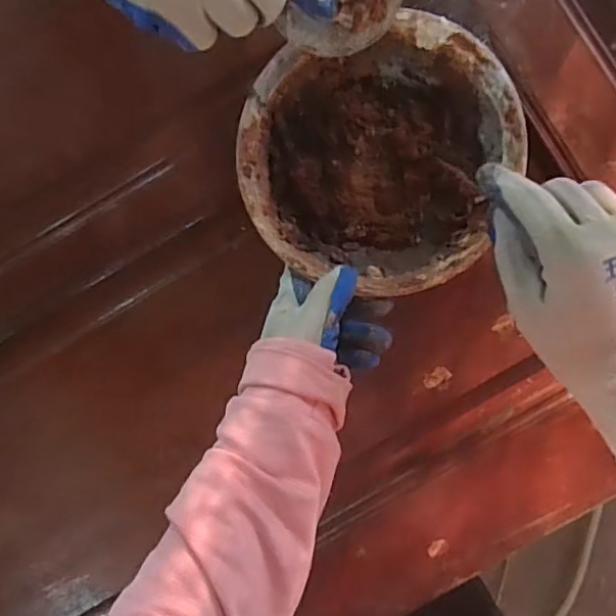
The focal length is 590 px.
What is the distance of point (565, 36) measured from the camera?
502mm

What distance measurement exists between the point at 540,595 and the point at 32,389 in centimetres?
108.8

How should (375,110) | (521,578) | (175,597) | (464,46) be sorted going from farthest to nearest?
(521,578) → (375,110) → (464,46) → (175,597)

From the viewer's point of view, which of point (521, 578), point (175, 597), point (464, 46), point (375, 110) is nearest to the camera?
point (175, 597)

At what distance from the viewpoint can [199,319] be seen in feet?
1.724

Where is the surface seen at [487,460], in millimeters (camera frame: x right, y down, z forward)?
(153, 129, 513)

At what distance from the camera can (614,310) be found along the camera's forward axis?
0.302 metres

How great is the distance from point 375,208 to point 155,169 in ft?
0.644

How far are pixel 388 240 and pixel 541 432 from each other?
0.688 feet

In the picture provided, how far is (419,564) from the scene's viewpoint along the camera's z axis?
1.667 ft

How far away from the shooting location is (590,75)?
0.503 metres

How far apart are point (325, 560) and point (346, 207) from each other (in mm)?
295

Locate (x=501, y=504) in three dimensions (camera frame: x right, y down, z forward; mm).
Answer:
(162, 165, 510)

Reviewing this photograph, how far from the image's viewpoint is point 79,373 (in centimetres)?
52.2

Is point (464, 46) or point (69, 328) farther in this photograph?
point (69, 328)

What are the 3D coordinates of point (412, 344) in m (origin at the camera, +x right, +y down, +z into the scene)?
(0.089, 0.031, 0.510)

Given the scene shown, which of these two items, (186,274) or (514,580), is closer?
(186,274)

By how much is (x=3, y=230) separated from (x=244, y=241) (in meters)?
0.218

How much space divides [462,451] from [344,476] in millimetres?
103

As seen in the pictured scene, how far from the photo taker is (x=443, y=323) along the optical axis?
1.672ft

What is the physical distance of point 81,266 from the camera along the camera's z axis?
518 millimetres

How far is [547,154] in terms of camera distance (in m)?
0.507

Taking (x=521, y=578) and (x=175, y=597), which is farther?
(x=521, y=578)
